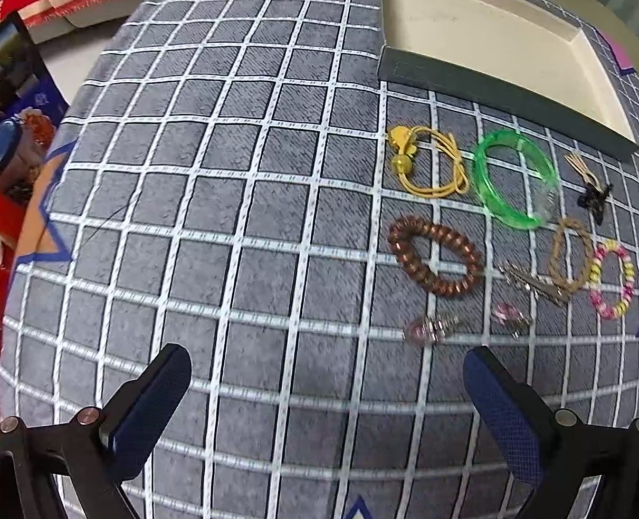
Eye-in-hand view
From the lens, point (256, 382) is about 0.167 metres away.
The distance from the camera to point (526, 332) is 0.179 metres.
The image puts point (364, 191) at a depth of 0.195 metres.
Comparing point (187, 233) with point (232, 438), the object at greater depth is point (187, 233).
Going straight from point (282, 358) to point (325, 301) covers 0.040 metres.
Along the camera's viewing axis, point (325, 301) is 0.179 metres out.
Point (282, 358) is at a depth of 0.170 metres.
